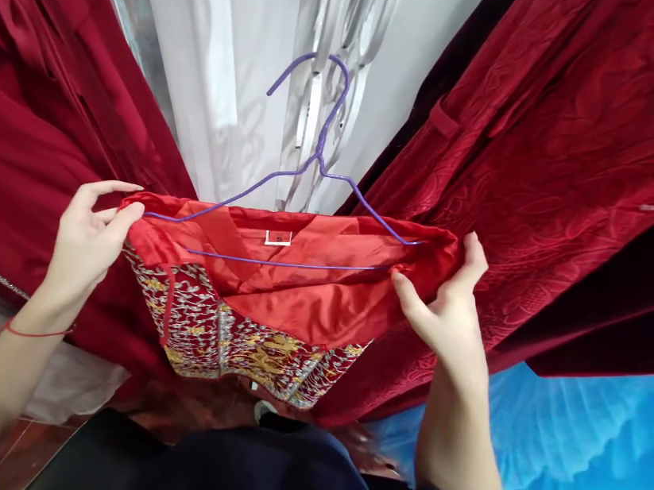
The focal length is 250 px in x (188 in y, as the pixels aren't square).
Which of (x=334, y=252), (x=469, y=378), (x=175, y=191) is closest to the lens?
(x=469, y=378)

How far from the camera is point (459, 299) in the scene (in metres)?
0.274

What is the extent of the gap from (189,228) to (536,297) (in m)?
0.376

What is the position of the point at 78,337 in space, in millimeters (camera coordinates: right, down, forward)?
(-577, 297, 472)

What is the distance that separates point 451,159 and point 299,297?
27.6cm

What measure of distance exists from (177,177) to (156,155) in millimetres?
93

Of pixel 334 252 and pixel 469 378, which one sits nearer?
pixel 469 378

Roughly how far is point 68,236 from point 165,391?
136.7cm

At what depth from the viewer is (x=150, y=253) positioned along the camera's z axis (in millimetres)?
192

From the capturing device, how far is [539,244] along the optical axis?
0.297 meters

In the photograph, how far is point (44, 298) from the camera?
0.485 feet

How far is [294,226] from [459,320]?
187 mm

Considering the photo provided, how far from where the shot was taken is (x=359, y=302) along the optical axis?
1.113 feet

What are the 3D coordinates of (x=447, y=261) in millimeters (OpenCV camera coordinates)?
(117, 21, 301)

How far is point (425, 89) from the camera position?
17.32 inches

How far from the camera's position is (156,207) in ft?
0.772

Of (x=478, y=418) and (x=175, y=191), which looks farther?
(x=175, y=191)

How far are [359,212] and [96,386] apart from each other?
0.947 meters

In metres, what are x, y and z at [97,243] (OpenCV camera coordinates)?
(-0.189, -0.001, 0.168)

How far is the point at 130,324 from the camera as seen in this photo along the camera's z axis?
20.31 inches

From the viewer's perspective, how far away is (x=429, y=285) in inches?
11.76

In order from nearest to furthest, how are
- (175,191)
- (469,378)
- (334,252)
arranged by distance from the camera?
1. (469,378)
2. (334,252)
3. (175,191)
